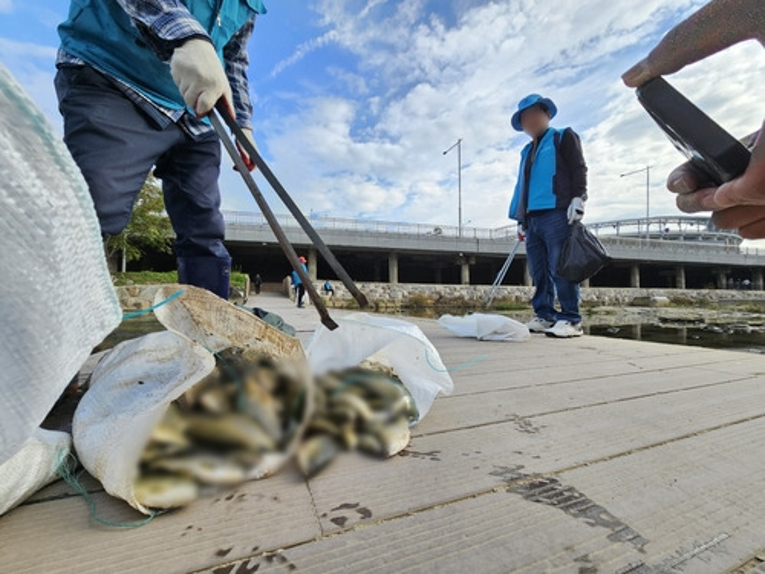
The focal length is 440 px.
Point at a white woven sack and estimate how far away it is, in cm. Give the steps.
Pixel: (234, 334)
Endpoints: (184, 285), (303, 429)
Size in pixels = √((303 - 184)² + (429 - 285)²) = 187 px
Real size ≈ 40.3 cm
Depth = focal length · real size / size in pixels = 440 · 40.3 / 187 = 94.8 cm
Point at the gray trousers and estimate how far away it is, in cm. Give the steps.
Pixel: (129, 164)
Endpoints: (58, 72), (227, 296)
Size in pixels = √((227 - 58)² + (296 - 72)²) = 281 px
Real size ≈ 78.8 cm
Depth = focal length · real size / size in pixels = 440 · 78.8 / 281 = 123.4 cm
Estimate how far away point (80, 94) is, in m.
1.154
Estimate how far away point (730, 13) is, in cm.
65.0
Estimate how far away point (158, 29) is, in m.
1.071
